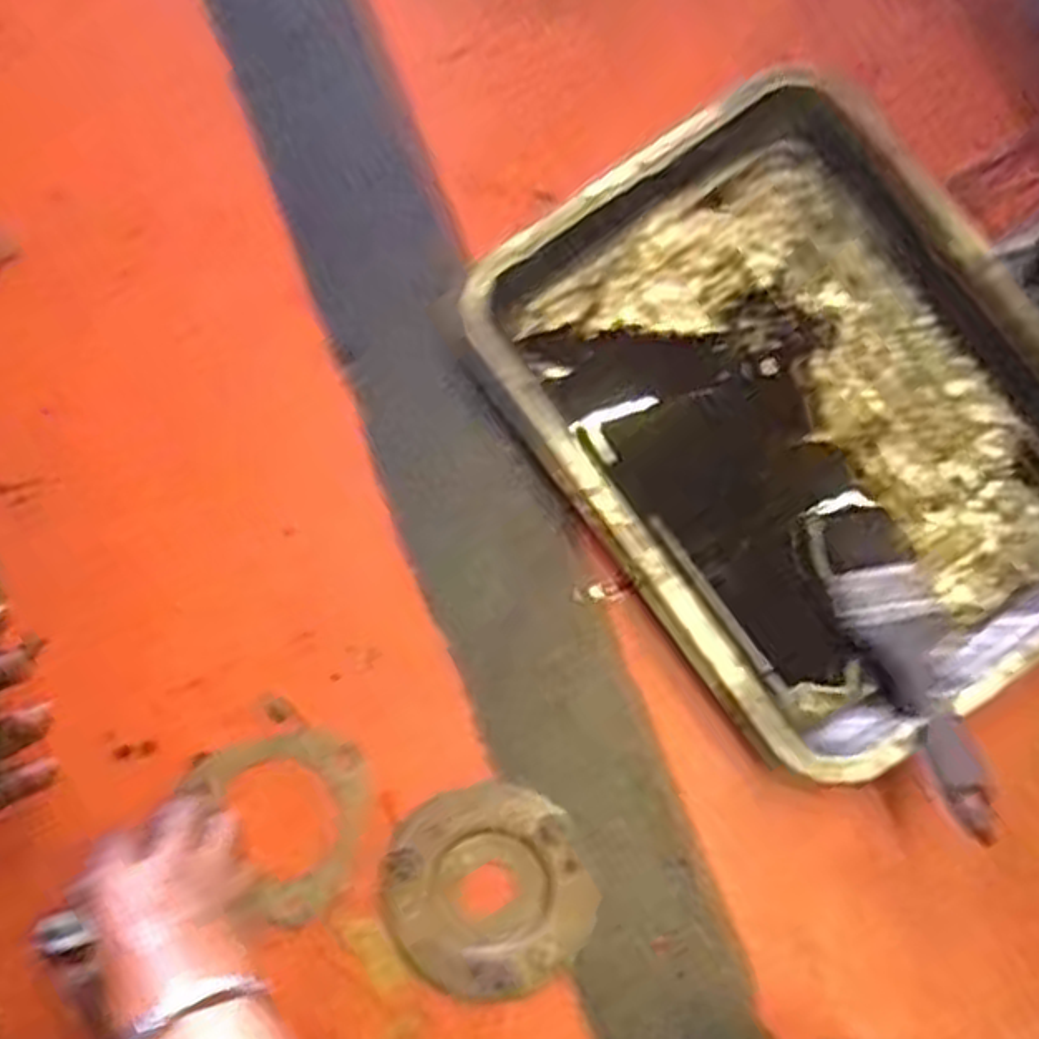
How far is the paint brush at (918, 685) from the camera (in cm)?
57.8
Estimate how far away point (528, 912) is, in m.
0.577
